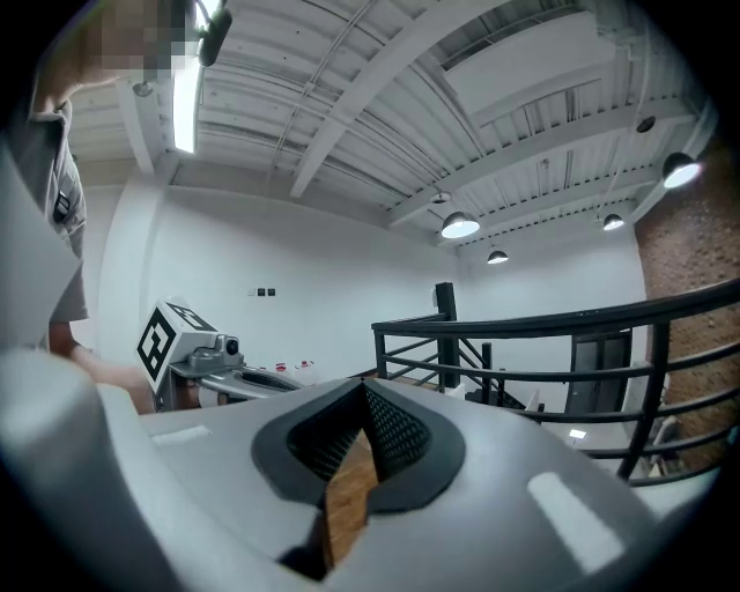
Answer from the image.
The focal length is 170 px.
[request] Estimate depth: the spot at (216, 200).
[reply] 1610 millimetres
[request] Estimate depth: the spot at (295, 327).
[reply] 2108 millimetres
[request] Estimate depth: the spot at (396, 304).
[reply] 3265 millimetres
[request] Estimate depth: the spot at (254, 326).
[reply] 1818 millimetres
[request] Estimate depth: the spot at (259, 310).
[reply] 1875 millimetres
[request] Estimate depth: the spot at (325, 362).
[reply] 2294 millimetres
